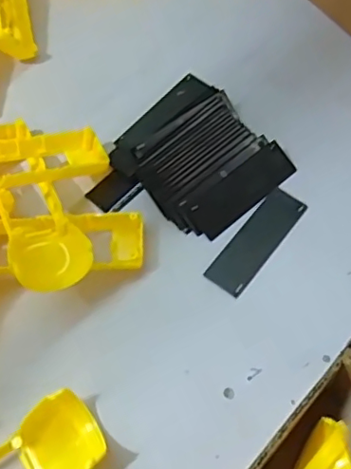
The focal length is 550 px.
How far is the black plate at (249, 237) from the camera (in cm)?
41.5
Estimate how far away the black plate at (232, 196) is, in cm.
42.8
